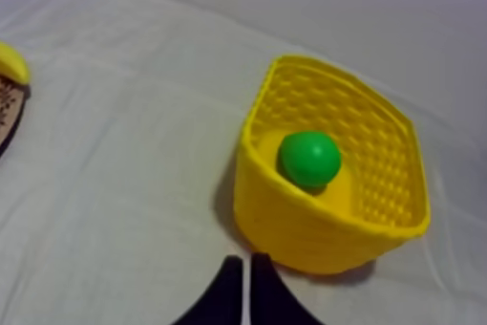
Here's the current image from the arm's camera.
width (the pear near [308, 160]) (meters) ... 0.06
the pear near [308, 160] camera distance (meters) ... 0.36
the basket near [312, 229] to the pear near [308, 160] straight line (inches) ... 4
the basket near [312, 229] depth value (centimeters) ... 27
